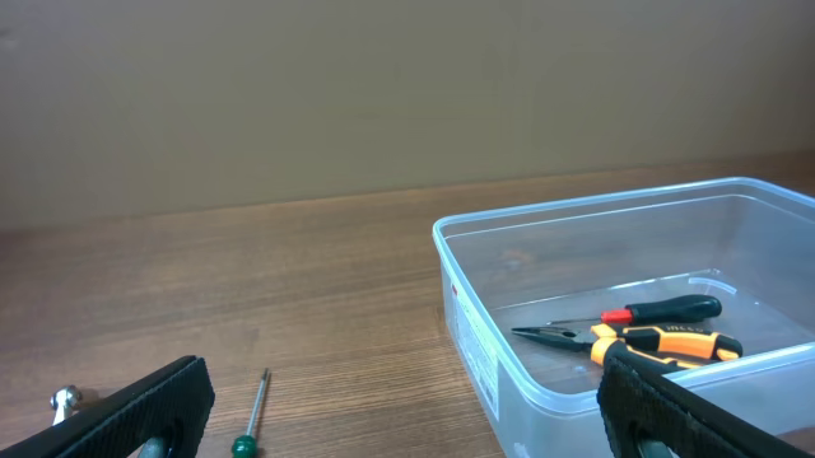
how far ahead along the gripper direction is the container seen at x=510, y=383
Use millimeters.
Approx. 82 mm
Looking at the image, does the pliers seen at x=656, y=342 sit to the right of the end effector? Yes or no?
Yes
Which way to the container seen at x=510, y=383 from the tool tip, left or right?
Right
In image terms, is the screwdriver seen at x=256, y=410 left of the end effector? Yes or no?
Yes
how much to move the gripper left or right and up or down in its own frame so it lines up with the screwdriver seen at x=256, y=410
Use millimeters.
Left by 107 mm, then down by 171 mm
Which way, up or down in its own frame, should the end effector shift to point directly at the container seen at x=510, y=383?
Down
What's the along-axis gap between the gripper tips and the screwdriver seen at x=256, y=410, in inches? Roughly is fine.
Approx. 5 in
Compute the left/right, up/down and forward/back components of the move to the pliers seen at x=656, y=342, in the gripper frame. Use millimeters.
Right by 190 mm, then down by 143 mm, then forward by 174 mm
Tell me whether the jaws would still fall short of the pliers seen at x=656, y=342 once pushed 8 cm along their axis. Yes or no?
Yes
